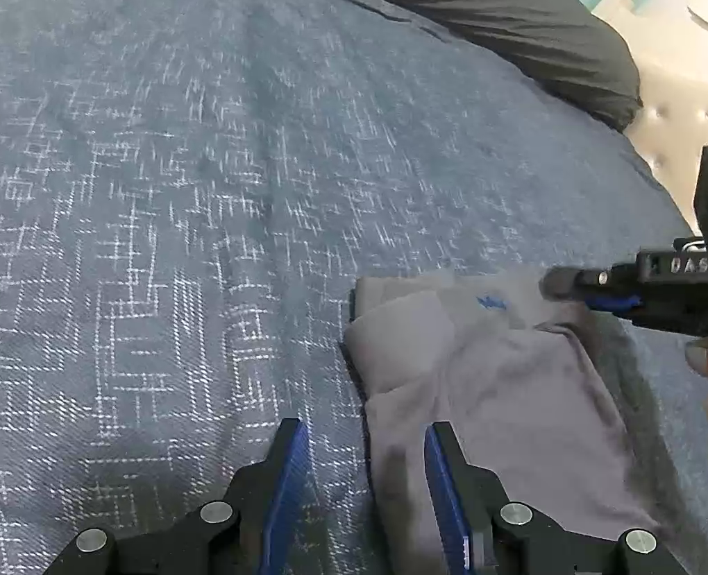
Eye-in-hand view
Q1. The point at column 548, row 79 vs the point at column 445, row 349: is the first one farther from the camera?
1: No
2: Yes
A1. 2: Yes

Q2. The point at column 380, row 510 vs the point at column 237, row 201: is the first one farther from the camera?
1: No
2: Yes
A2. 1: No

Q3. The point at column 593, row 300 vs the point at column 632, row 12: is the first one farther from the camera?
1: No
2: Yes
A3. 1: No

